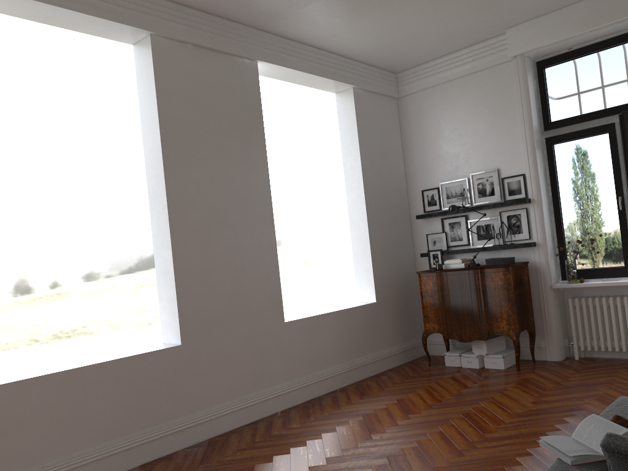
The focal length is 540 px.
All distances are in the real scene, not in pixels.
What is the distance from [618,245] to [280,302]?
389cm

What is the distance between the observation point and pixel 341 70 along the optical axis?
6.78 m

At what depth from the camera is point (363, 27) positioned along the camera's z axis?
603 centimetres

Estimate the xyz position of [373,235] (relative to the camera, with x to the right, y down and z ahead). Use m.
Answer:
(0.76, -0.15, 7.01)

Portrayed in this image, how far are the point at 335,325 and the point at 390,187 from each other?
7.20ft

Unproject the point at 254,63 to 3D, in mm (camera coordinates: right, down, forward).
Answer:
(-626, -1946, 5753)

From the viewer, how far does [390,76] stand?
24.9 ft

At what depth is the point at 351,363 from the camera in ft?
21.1

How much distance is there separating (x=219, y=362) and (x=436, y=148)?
4.19m

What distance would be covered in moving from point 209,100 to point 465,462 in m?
3.87

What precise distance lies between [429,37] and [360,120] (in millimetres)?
1282

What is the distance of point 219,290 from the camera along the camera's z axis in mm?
5134

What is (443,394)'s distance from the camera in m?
5.53

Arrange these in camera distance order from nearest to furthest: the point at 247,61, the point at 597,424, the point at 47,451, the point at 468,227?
the point at 597,424, the point at 47,451, the point at 247,61, the point at 468,227

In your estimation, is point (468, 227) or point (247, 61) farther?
point (468, 227)

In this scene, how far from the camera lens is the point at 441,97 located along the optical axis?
726 centimetres

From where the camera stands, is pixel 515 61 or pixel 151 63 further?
pixel 515 61

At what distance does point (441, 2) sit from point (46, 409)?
17.0 feet

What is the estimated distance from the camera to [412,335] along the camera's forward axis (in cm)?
746

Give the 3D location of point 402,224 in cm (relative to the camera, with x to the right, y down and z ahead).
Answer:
(123, -31, 754)

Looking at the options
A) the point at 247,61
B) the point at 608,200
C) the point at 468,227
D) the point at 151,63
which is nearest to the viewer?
the point at 151,63

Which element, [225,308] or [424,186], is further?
[424,186]

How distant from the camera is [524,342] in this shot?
6.68 meters
